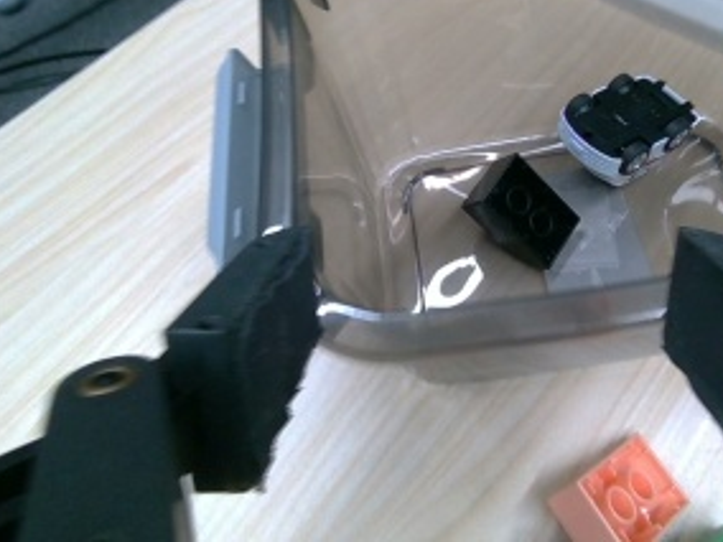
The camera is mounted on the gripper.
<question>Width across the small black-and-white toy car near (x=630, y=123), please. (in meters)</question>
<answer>0.043 meters</answer>
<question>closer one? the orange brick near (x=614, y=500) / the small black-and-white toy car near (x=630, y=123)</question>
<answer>The orange brick</answer>
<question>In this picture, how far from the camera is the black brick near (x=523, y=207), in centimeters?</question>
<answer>25.8 centimeters</answer>
